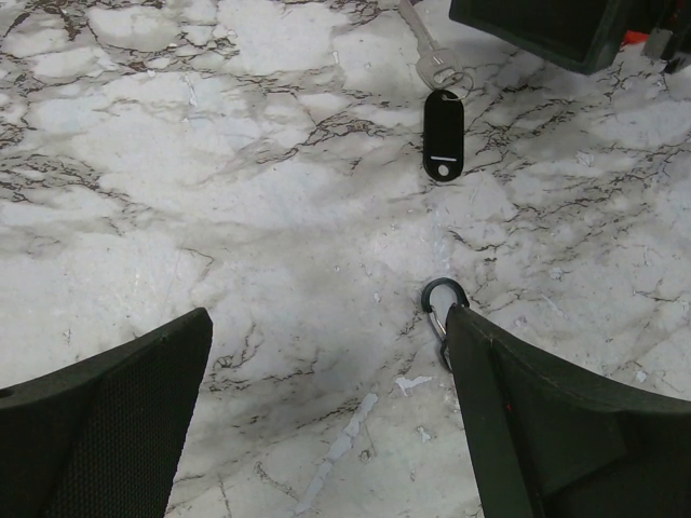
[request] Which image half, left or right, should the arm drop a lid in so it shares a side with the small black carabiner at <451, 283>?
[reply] right
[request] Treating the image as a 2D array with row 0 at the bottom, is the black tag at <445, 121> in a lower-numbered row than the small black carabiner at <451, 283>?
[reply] no
